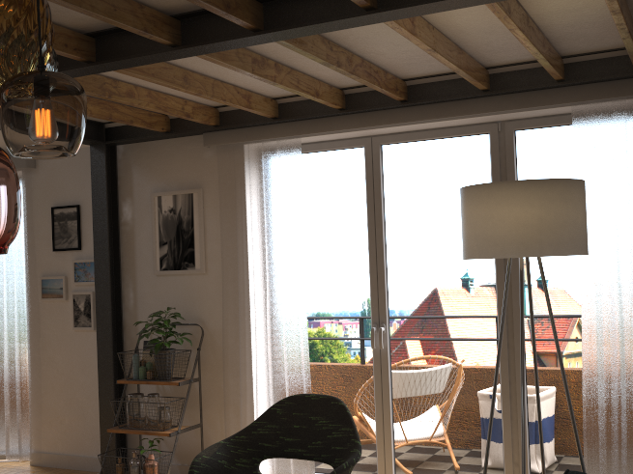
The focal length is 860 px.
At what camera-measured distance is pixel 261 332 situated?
551 cm

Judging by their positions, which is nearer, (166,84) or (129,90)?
(166,84)

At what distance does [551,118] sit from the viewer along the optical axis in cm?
507

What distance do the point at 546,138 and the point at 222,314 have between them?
90.3 inches

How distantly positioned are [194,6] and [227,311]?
8.54 ft

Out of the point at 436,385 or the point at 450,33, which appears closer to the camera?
the point at 450,33

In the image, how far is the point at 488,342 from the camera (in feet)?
17.1

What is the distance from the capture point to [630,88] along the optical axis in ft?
15.1

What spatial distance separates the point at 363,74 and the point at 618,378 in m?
2.10

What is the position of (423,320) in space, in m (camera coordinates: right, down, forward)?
(0.66, 0.52, 5.37)

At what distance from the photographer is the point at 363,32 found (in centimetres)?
397

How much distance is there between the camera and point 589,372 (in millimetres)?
4710

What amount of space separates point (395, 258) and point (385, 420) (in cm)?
103

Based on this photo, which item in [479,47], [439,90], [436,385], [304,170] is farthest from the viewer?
[304,170]

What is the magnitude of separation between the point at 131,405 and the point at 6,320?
1572 mm

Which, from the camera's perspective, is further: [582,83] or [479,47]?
[582,83]

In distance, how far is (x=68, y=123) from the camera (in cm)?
181

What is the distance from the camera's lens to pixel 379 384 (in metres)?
5.47

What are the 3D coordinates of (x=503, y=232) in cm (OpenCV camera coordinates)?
(67, -2, 316)

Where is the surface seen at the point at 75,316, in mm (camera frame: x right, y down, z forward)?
(-1769, 583, 6178)

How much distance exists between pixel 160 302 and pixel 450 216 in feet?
6.79

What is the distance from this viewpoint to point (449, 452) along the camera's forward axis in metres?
5.29

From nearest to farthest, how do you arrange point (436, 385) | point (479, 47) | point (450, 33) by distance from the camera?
point (450, 33), point (479, 47), point (436, 385)
